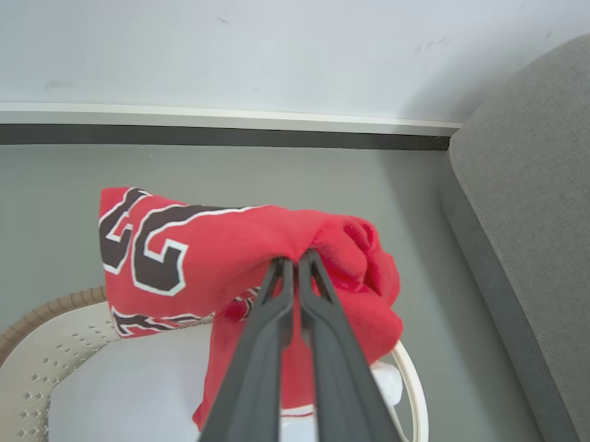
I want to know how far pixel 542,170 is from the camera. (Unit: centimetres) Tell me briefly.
In camera coordinates, pixel 542,170 has a depth of 33.3 cm.
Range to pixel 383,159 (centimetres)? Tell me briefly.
The camera sees pixel 383,159 at a depth of 59.8 cm.
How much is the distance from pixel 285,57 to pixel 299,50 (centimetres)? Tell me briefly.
The straight-line distance between pixel 285,57 and pixel 299,50 is 2.1 cm.
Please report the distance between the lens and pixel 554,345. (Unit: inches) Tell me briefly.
The range from the camera to pixel 554,345 is 12.7 in.
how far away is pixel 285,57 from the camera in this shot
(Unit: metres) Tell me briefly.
The estimated depth of pixel 285,57 from the camera is 0.410 m.
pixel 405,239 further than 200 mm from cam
yes
